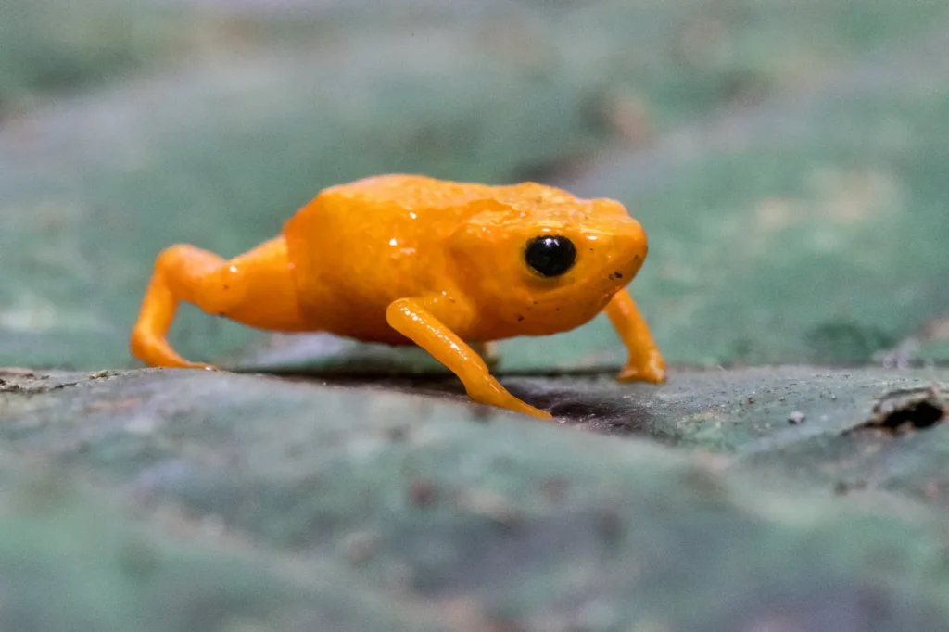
[request] Okay, point (506,492) versus point (693,347): which one's closer to the camera?
[reply] Point (506,492).
[request] How far is the orange frog from where the picture was taken?
[reply] ~0.042 m.
[request] What's the 3D distance the orange frog at (423,273) to point (400,252)?
[reply] ~0.001 m.
